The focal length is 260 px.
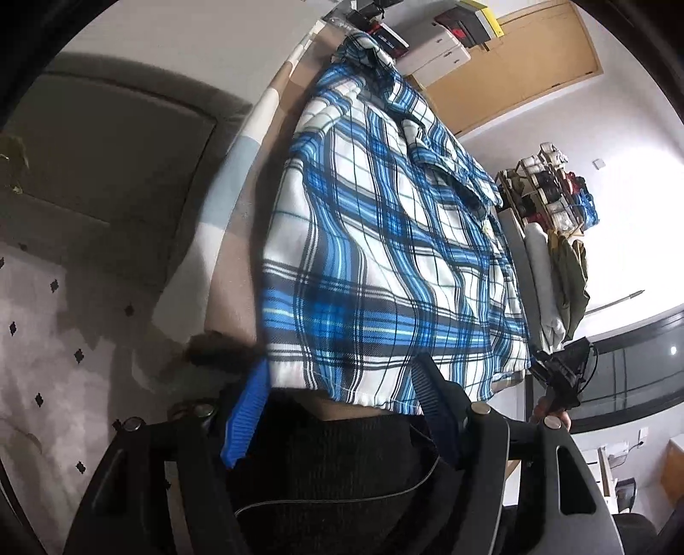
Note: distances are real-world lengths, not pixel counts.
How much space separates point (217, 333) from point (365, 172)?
0.629 ft

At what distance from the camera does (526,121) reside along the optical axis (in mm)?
1498

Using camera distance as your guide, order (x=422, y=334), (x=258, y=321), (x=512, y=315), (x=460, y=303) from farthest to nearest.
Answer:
(x=512, y=315), (x=460, y=303), (x=422, y=334), (x=258, y=321)

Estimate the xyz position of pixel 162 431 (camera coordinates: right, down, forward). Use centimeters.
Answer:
(-5.8, 4.5, 6.2)

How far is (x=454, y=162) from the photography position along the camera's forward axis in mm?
391

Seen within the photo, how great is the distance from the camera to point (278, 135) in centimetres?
16.3

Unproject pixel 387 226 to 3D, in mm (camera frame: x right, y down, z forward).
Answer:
(39, -57, 225)

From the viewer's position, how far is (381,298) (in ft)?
0.528

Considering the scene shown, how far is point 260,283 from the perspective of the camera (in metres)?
0.128

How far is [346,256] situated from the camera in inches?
5.89

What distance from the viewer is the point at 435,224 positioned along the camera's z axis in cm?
29.9

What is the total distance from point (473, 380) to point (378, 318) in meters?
0.191

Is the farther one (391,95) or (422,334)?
(391,95)

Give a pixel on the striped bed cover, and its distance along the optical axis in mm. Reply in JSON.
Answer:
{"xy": [231, 201], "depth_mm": 124}

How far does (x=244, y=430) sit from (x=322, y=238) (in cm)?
10.0

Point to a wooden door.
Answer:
(513,69)

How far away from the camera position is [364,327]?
154 millimetres

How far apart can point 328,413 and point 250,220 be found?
0.124 m

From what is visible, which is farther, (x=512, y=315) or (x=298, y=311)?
(x=512, y=315)
